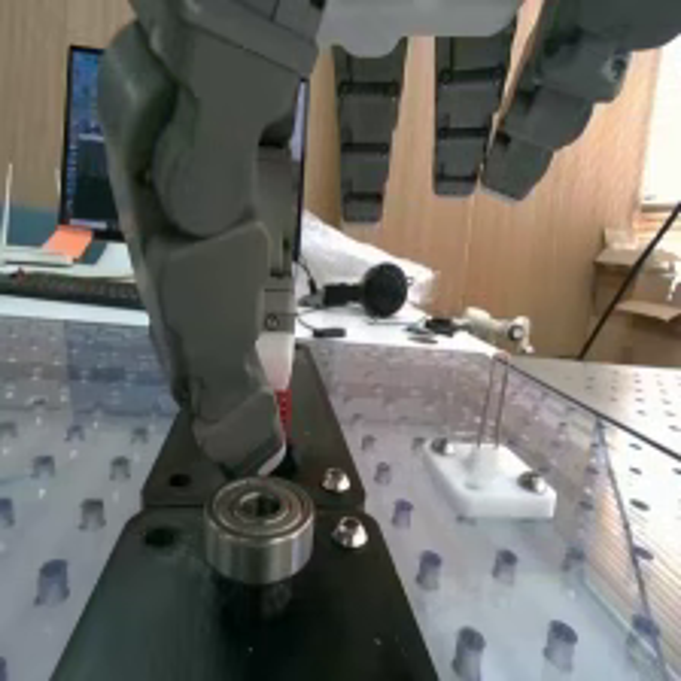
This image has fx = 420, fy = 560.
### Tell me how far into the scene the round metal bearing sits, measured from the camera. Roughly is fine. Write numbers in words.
Three inches

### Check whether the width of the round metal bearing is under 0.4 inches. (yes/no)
No

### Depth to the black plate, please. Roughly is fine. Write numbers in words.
Four inches

